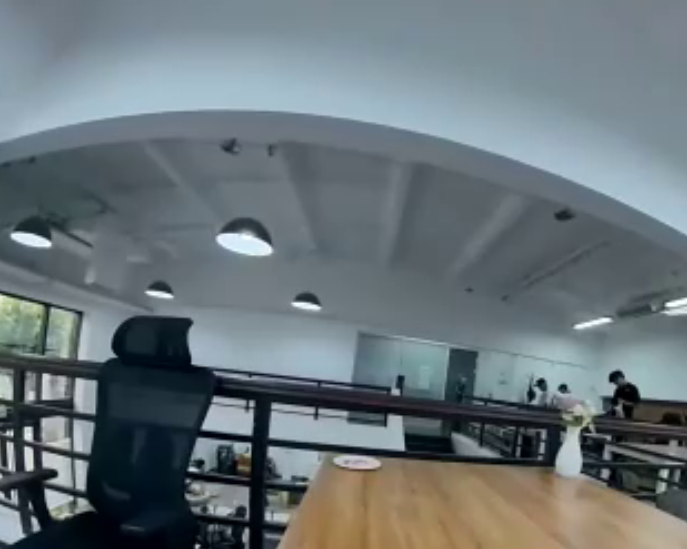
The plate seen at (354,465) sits 3.0 feet from the camera.
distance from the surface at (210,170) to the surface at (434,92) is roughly 12.7 feet
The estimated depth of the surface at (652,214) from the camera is 4.6 feet.
